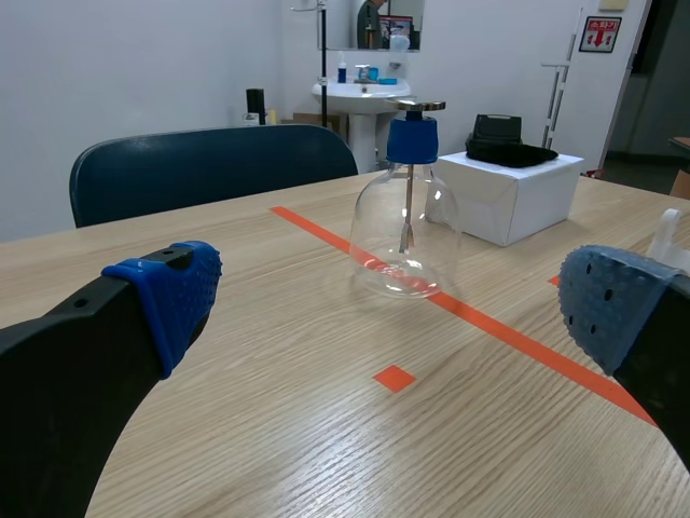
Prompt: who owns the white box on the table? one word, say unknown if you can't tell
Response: Unknown

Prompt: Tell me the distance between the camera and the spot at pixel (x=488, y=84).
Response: 2.48 meters

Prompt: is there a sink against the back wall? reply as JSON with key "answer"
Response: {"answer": "yes"}

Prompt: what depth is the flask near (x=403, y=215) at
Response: 0.31 meters

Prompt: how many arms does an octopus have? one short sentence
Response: An octopus has eight arms.

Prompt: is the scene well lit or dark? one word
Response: Well-lit

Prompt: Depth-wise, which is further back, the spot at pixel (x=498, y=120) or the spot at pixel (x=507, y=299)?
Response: the spot at pixel (x=498, y=120)

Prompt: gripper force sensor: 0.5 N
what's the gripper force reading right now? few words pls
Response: It reads 0.5 N

